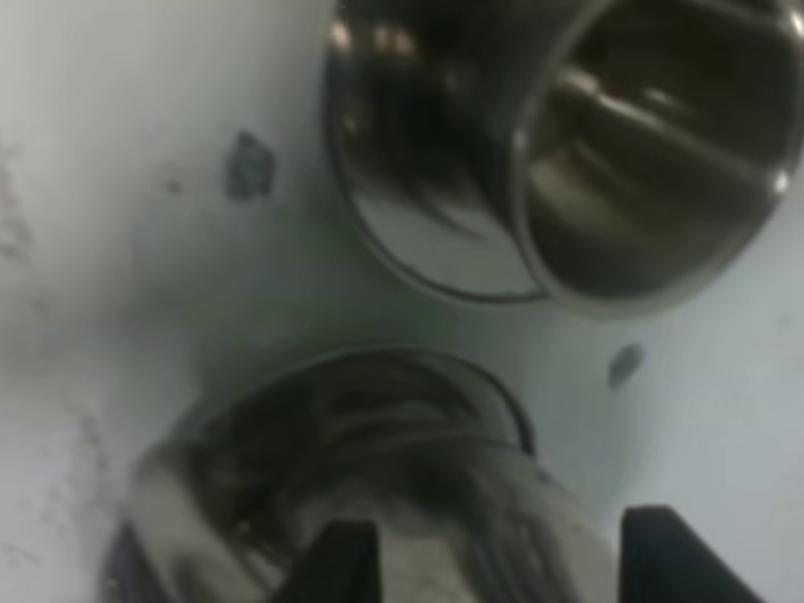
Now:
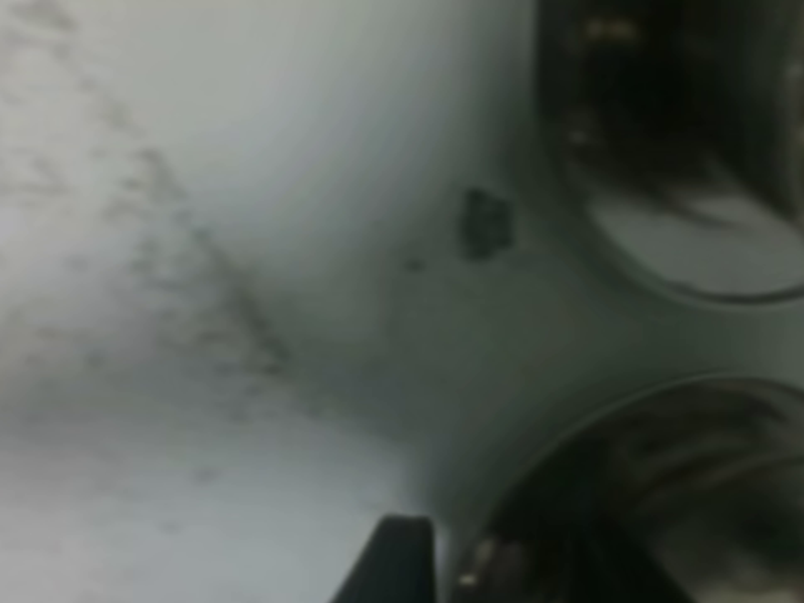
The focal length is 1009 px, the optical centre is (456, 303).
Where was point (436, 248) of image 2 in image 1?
[199, 177]
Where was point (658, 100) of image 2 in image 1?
[425, 104]
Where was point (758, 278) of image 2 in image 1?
[473, 279]
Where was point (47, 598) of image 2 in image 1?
out of view
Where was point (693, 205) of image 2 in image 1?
[434, 202]
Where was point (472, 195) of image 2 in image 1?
[244, 137]
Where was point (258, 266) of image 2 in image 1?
[23, 147]
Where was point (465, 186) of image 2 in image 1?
[240, 128]
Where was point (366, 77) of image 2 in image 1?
[171, 2]
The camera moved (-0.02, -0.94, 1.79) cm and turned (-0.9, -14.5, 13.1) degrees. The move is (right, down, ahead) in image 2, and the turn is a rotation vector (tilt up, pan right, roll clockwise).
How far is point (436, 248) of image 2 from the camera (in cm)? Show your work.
In image 1: (199, 177)
Lens distortion: small
Corrected for the turn = (199, 177) rotated by (0.9, 14.5, -13.1) degrees = (435, 197)
Parallax in y = 197 - 248 = -51 px
Pixels from centre = 197 - 303 = -106 px
Depth = (focal length * move down - pixels from centre * move ahead) / parallax = (1009 * (-0.94) - (-106) * 1.79) / (-51) = (-948.46 - (-189.74)) / (-51) = -758.72 / (-51) = 14.9 cm
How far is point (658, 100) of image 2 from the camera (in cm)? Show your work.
In image 1: (425, 104)
Lens distortion: small
Corrected for the turn = (425, 104) rotated by (0.9, 14.5, -13.1) degrees = (634, 67)
Parallax in y = 67 - 100 = -33 px
Pixels from centre = 67 - 303 = -236 px
Depth = (focal length * move down - pixels from centre * move ahead) / parallax = (1009 * (-0.94) - (-236) * 1.79) / (-33) = (-948.46 - (-422.44)) / (-33) = -526.02 / (-33) = 15.9 cm
